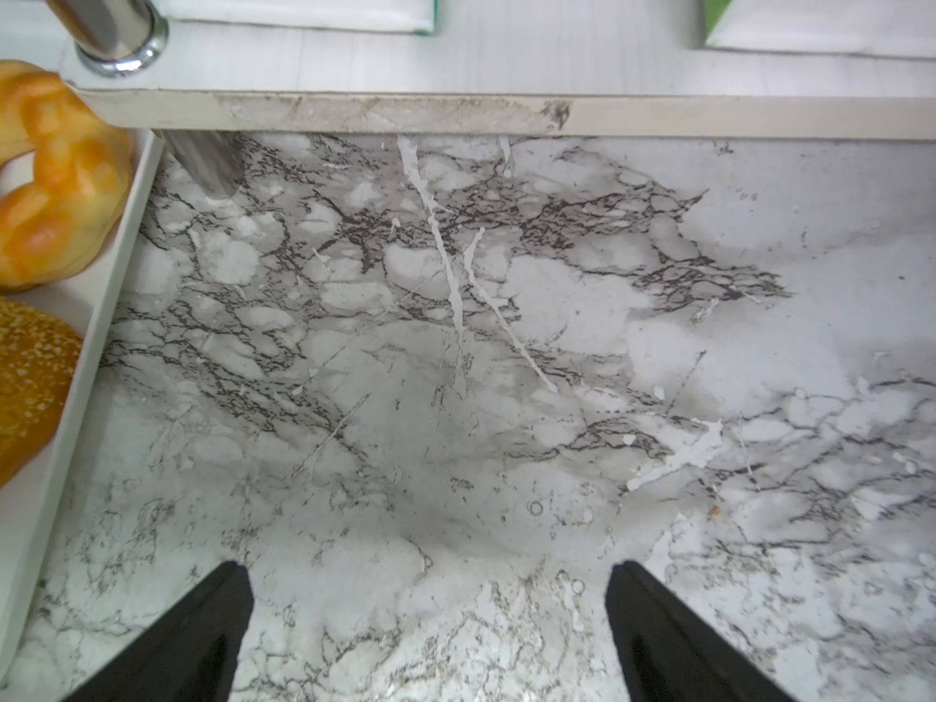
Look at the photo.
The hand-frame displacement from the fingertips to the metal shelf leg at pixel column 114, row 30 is 94 mm to the left, 117 mm up and 88 mm forward.
